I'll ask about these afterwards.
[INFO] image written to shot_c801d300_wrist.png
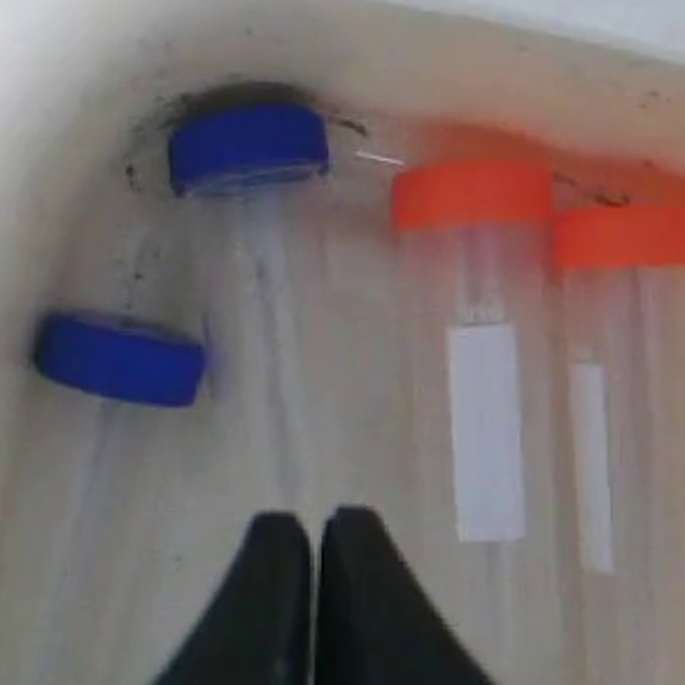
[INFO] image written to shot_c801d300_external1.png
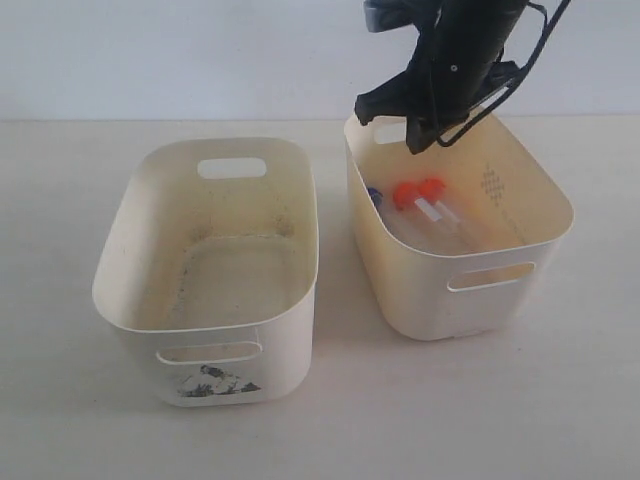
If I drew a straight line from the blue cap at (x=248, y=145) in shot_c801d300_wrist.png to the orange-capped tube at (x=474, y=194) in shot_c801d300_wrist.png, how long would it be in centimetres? 4.9
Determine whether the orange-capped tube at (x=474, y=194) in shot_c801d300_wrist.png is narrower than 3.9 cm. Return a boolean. True
